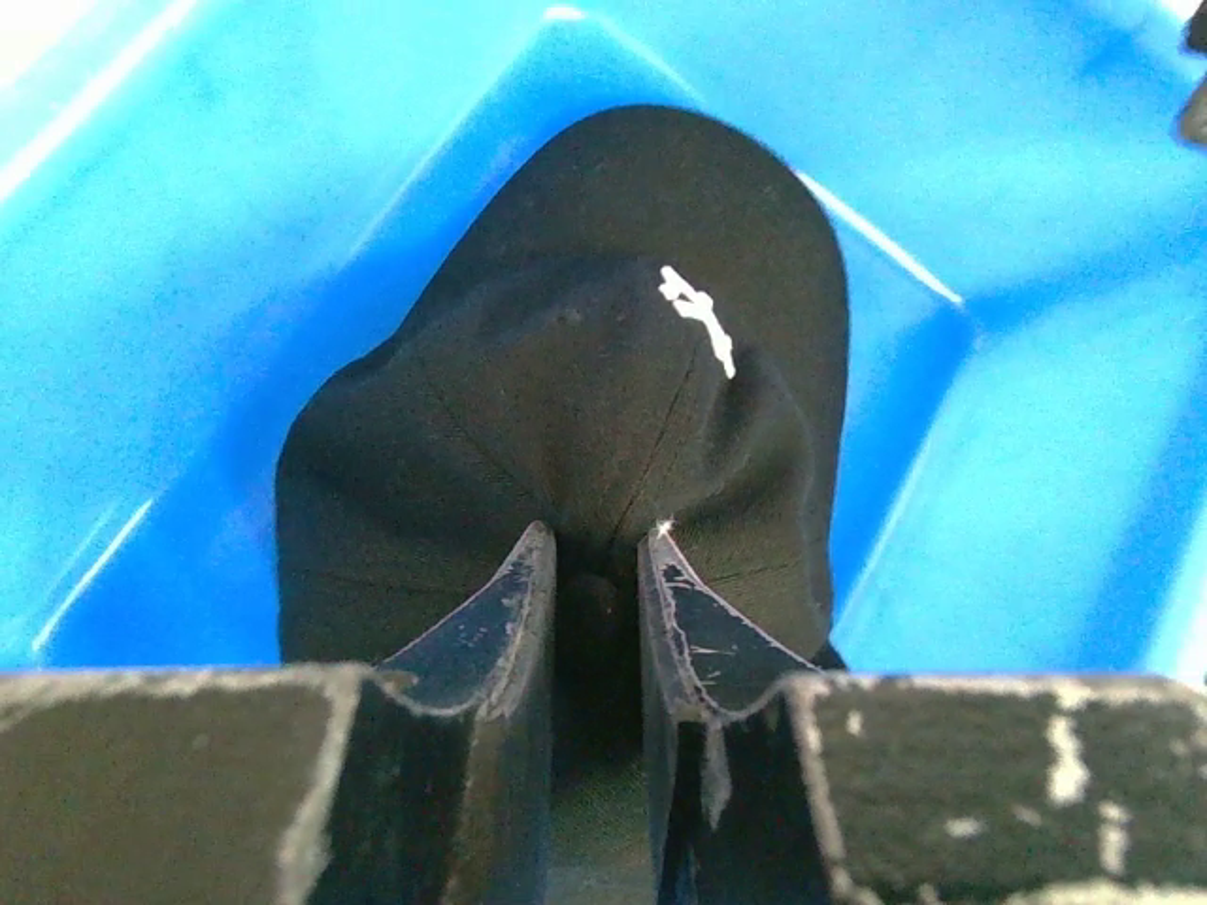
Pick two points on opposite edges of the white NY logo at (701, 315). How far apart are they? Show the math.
Physical size: about 3.0 cm
Endpoints: (664, 267), (730, 351)
Apparent size = sqrt((730 - 664)^2 + (351 - 267)^2) = 107 px
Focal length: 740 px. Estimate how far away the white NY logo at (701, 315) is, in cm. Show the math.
Distance from the camera = focal length * physical size / apparent size = 740 * 3.0 / 107 = 20.7 cm
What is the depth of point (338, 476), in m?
0.179
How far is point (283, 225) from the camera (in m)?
0.226
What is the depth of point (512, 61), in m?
0.298
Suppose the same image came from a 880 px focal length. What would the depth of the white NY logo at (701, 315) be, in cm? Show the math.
Distance from the camera = focal length * physical size / apparent size = 880 * 3.0 / 107 = 24.7 cm
